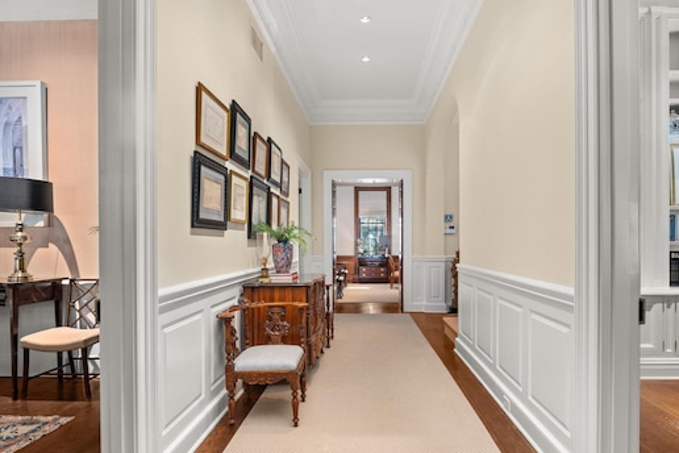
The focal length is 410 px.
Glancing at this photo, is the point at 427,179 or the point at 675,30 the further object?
the point at 427,179

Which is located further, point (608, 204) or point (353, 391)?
point (353, 391)

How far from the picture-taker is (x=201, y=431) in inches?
96.4

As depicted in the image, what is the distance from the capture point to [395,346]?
452cm

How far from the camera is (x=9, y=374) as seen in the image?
147 inches

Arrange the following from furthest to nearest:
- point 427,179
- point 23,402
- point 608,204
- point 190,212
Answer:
1. point 427,179
2. point 23,402
3. point 190,212
4. point 608,204

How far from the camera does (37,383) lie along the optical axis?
352 centimetres

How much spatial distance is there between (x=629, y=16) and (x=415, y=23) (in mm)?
2884

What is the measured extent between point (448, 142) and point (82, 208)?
513 cm

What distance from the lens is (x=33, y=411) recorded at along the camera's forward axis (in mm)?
2937

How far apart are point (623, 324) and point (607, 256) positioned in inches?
11.8

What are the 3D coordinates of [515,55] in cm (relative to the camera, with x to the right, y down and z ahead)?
(118, -114, 269)

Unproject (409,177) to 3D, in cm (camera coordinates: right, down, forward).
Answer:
(121, -84, 694)

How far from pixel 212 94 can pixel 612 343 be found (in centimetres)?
260

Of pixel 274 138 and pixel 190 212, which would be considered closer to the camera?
pixel 190 212

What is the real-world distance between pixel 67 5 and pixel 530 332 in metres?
4.57

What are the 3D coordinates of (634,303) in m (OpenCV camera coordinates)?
(1.27, 0.33, 1.69)

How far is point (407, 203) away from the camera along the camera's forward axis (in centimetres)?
693

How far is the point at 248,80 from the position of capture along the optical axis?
352 cm

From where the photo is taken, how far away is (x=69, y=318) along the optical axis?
367 cm

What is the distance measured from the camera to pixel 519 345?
2.59 metres

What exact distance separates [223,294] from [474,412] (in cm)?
192

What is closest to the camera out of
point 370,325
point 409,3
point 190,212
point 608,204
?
point 608,204
